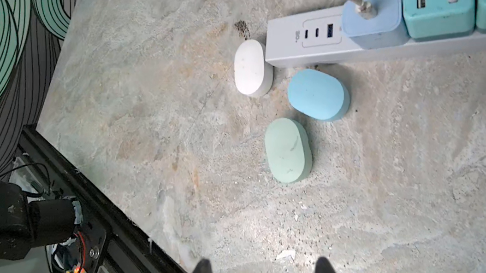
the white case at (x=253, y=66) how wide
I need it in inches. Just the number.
1.8
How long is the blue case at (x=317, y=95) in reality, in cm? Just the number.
6.1
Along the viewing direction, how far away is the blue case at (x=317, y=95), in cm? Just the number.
28.8
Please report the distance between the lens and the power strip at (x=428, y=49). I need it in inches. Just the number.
10.0
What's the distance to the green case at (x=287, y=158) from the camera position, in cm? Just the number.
29.3
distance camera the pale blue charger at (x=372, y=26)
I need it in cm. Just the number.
22.5
